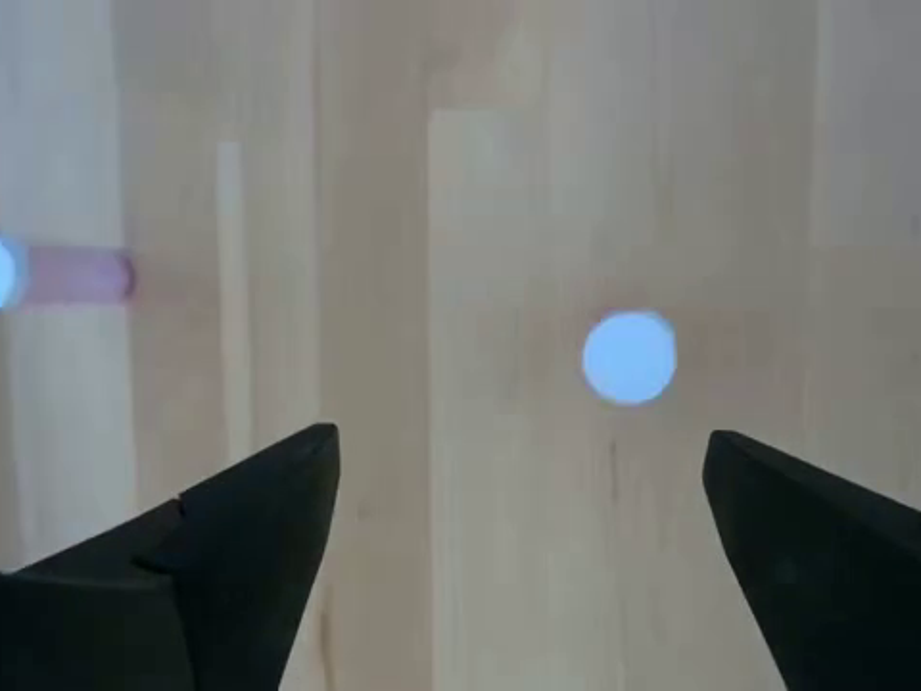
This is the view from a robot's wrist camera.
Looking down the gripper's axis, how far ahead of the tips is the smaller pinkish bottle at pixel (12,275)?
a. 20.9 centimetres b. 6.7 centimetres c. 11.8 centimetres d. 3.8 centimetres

c

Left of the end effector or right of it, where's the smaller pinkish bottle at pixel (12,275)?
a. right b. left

b

